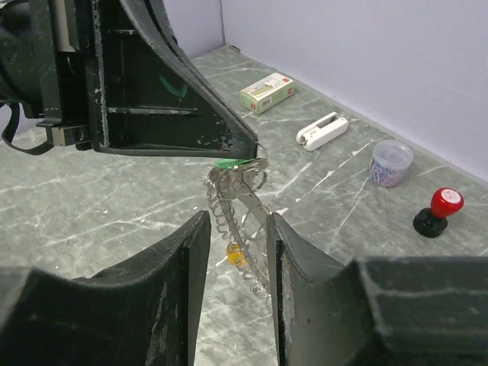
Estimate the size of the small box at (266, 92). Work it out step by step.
True span ~ 12.1 cm
Edge pixels: (243, 105), (292, 80)
Span in the image = sqrt((292 - 243)**2 + (105 - 80)**2) = 55 px
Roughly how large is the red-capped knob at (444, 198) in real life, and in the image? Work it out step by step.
True span ~ 3.5 cm
Edge pixels: (440, 189), (452, 214)
Span in the image = sqrt((452 - 440)**2 + (214 - 189)**2) = 28 px
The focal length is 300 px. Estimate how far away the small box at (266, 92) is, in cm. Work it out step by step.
Distance from the camera = focal length * true span / span in the image = 300 * 12.1 / 55 = 66.0 cm
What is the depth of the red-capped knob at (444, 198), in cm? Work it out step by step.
Distance from the camera = focal length * true span / span in the image = 300 * 3.5 / 28 = 37.5 cm
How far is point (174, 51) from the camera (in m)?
0.166
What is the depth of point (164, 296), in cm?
7.6
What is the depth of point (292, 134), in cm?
58.8
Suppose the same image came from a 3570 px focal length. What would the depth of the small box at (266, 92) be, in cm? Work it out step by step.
Distance from the camera = focal length * true span / span in the image = 3570 * 12.1 / 55 = 785.4 cm
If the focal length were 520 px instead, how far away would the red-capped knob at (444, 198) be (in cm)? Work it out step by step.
Distance from the camera = focal length * true span / span in the image = 520 * 3.5 / 28 = 65.0 cm
